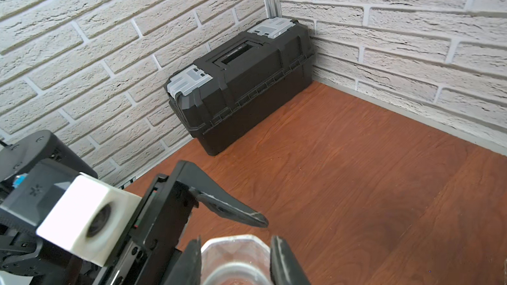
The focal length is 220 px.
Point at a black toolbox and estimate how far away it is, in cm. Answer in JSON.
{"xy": [240, 82], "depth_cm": 54.1}
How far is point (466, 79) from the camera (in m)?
0.398
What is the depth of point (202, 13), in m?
0.626
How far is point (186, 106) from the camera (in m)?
0.507
